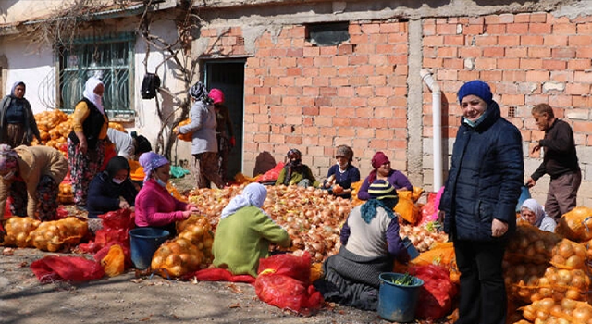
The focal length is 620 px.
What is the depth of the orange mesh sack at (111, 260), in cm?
568.4
